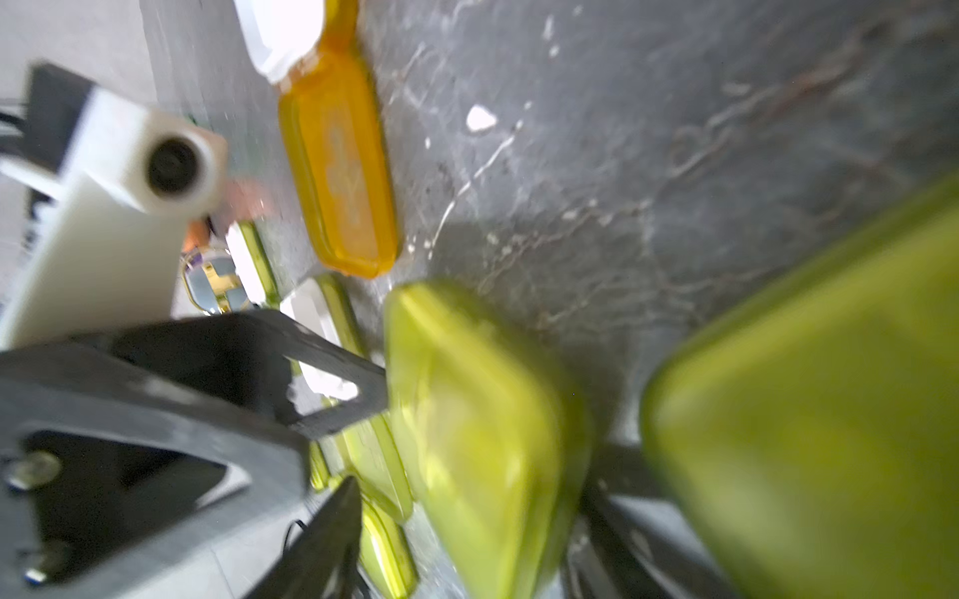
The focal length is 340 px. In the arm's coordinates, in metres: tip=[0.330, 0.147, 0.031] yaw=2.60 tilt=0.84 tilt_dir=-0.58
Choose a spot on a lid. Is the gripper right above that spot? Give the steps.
Lid: pixel (281, 26)
Going straight down, the gripper lands at: (522, 442)
Error right in the picture ~ -0.097 m
Error up in the picture ~ 0.117 m
Picture right, in the arm's axes = (cos(yaw), sin(yaw)) = (cos(2.60), sin(2.60)) = (-0.857, 0.516)
Picture up, in the arm's axes = (-sin(yaw), cos(yaw)) = (-0.516, -0.857)
Move = error right * picture right + error up * picture up = -0.097 * (-0.857, 0.516) + 0.117 * (-0.516, -0.857) = (0.023, -0.150) m
Target = tip + move = (0.330, 0.147) + (0.023, -0.150) = (0.353, -0.003) m
Distance to move = sqrt(0.023**2 + (-0.150)**2) = 0.152 m
Lined up (within 0.02 m)? 0.152 >= 0.02, so no
